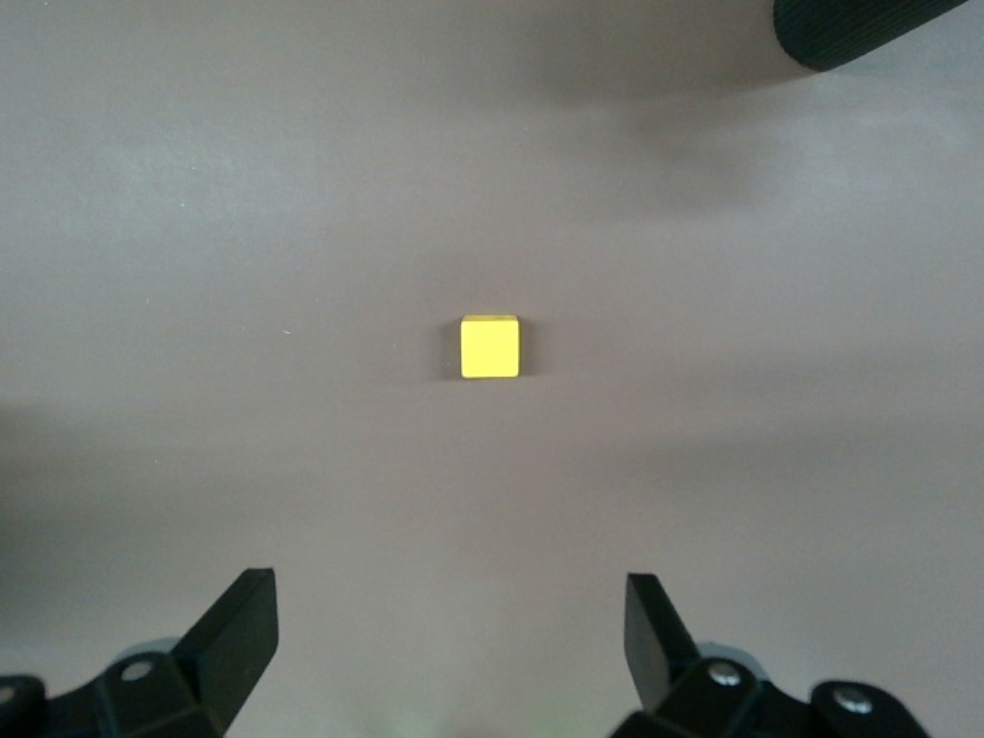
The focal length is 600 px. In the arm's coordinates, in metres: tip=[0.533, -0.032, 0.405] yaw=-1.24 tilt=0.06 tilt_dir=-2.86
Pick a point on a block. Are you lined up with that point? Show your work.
Block: pixel (489, 346)
Going straight down, the gripper lands at: (480, 367)
Gap right in the picture ≈ 0.008 m
Gap up in the picture ≈ 0.018 m
Picture right, in the arm's axes = (cos(yaw), sin(yaw)) = (cos(-1.24), sin(-1.24)) = (0.325, -0.946)
Picture up, in the arm's axes = (-sin(yaw), cos(yaw)) = (0.946, 0.325)
Move = gap right * picture right + gap up * picture up = 0.008 * (0.325, -0.946) + 0.018 * (0.946, 0.325) = (0.020, -0.002) m
Target = tip + move = (0.533, -0.032) + (0.020, -0.002) = (0.553, -0.034) m
Length of the move = sqrt(0.020^2 + (-0.002)^2) = 0.02010 m
Lined up (within 0.02 m)? 0.02010 >= 0.02, so no
